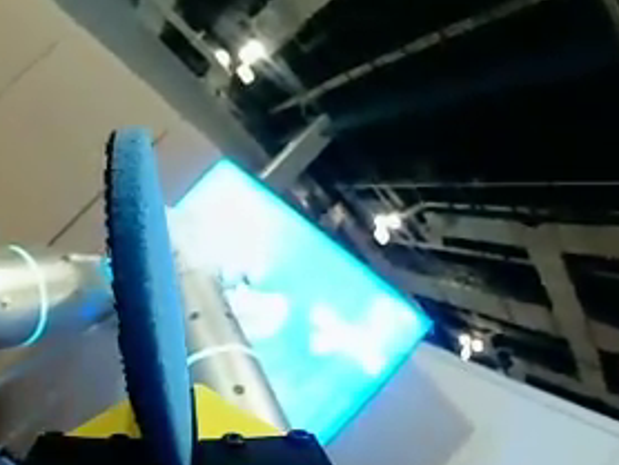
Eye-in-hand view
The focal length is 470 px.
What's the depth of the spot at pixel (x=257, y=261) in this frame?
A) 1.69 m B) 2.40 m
A)
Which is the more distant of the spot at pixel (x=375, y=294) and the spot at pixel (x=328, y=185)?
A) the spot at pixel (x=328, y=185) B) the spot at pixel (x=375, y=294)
A)
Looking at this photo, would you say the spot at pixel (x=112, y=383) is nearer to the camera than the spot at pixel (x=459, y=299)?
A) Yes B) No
A)
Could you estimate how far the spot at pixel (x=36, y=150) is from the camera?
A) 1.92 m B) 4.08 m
A)
